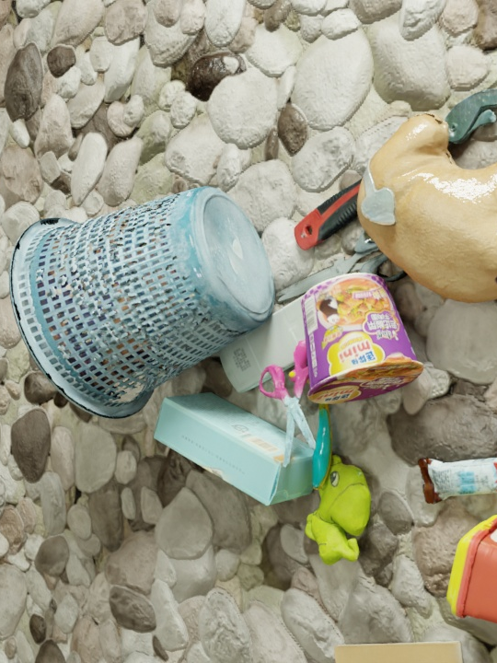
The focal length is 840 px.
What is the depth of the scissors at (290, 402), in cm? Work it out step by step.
Edge pixels: (302, 340), (283, 465)
True size across the view ≈ 12.5 cm
Apparent size = √((302 − 283)² + (465 − 340)²) = 126 px
Distance from the camera = focal length × true size ÷ apparent size = 840 × 12.5 ÷ 126 = 83.3 cm
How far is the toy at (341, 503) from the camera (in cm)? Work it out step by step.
Edge pixels: (353, 465), (325, 563)
True size across the view ≈ 10.2 cm
Apparent size = √((353 − 325)² + (563 − 465)²) = 102 px
Distance from the camera = focal length × true size ÷ apparent size = 840 × 10.2 ÷ 102 = 84.0 cm
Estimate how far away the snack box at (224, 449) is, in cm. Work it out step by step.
Edge pixels: (161, 404), (311, 490)
True size across the view ≈ 18.2 cm
Apparent size = √((311 − 161)² + (490 − 404)²) = 173 px
Distance from the camera = focal length × true size ÷ apparent size = 840 × 18.2 ÷ 173 = 88.4 cm
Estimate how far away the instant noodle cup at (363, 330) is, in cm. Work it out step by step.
Edge pixels: (360, 273), (360, 399)
True size across the view ≈ 11.9 cm
Apparent size = 399 − 273 = 126 px
Distance from the camera = focal length × true size ÷ apparent size = 840 × 11.9 ÷ 126 = 79.3 cm
